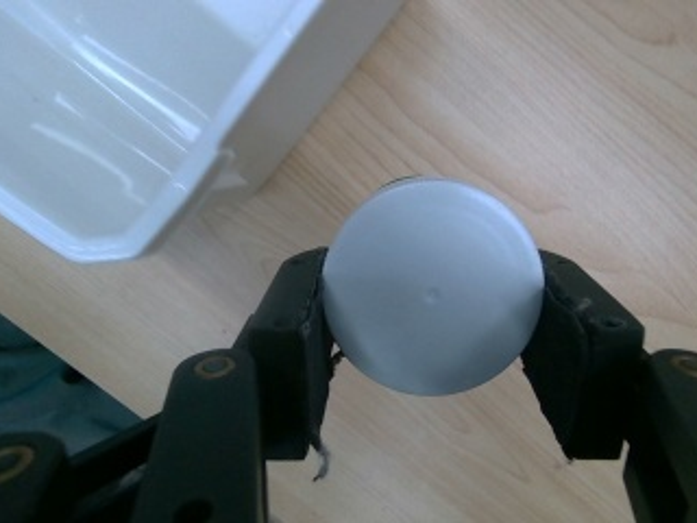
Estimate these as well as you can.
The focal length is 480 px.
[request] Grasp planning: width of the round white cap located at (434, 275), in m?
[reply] 0.040 meters
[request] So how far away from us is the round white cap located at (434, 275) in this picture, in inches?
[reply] 3.4 inches
